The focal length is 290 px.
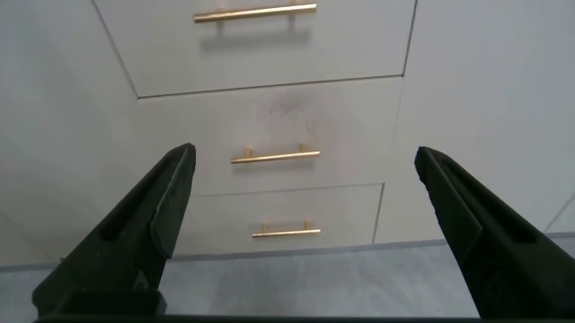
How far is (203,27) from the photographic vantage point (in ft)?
1.265

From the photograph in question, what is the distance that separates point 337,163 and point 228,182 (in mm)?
214

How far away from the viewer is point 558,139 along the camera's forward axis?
548 mm

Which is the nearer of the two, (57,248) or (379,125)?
(379,125)

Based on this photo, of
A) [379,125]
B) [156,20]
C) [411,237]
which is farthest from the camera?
[411,237]

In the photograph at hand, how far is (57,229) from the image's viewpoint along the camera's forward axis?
0.696 meters

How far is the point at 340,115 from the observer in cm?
48.5

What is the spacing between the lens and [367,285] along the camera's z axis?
0.751 metres

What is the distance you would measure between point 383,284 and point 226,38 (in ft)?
2.232

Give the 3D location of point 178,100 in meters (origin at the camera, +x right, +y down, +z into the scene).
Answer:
(-0.164, -0.095, 0.453)

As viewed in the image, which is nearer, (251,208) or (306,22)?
(306,22)

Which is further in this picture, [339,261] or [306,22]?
[339,261]

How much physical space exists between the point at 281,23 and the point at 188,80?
159 millimetres

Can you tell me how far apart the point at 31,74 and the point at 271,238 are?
1.785 ft

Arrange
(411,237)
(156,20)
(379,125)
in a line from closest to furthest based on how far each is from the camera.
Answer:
(156,20) → (379,125) → (411,237)

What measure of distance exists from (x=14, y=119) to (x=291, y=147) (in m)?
0.452

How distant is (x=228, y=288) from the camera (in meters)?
0.794

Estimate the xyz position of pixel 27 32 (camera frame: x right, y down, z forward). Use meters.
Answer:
(-0.334, -0.168, 0.383)

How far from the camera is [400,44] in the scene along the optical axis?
1.346 ft

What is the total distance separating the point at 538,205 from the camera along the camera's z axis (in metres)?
0.699

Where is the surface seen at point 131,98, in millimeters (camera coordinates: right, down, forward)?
(-234, -97, 450)

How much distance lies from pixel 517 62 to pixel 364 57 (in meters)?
0.231

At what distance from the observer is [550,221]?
2.492ft
